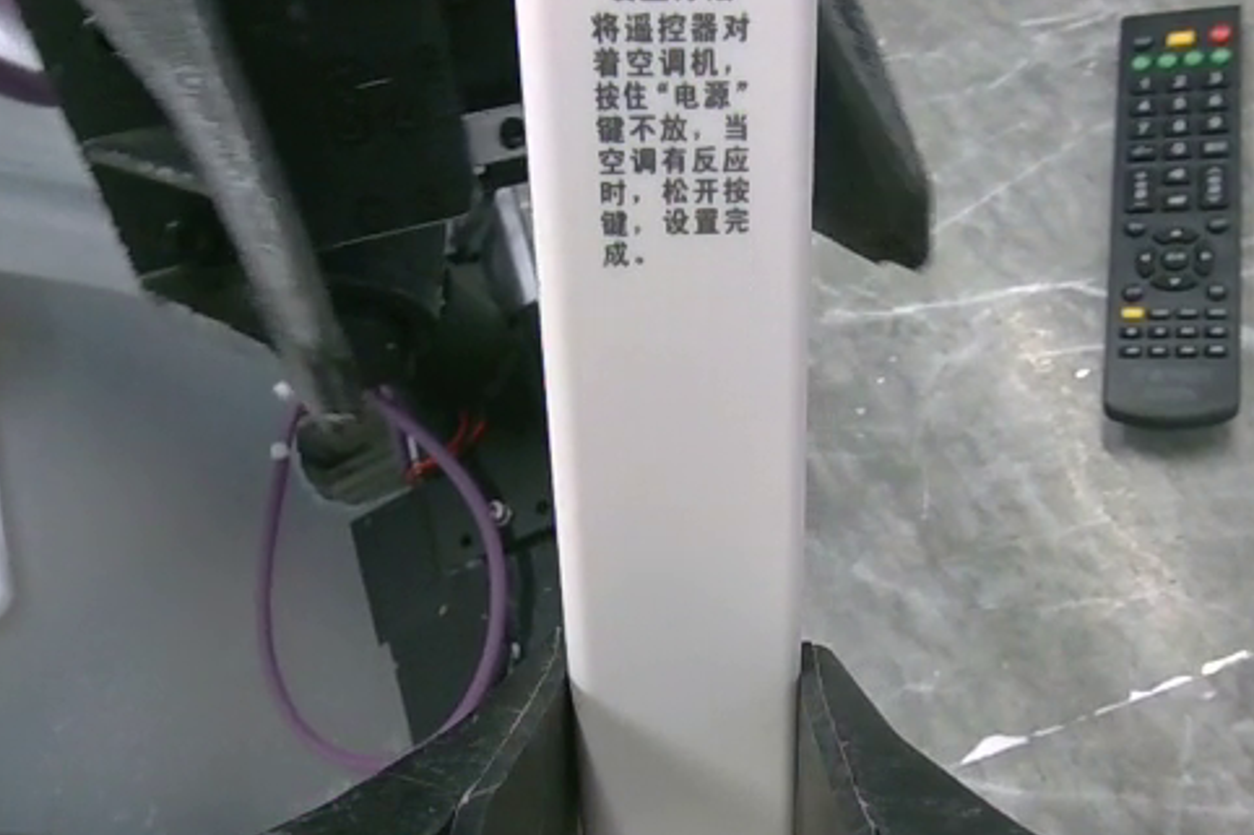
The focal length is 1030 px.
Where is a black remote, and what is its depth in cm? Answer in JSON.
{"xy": [1172, 287], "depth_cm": 38.3}
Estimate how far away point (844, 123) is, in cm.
14.7
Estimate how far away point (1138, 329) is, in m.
0.38
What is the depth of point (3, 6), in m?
0.26
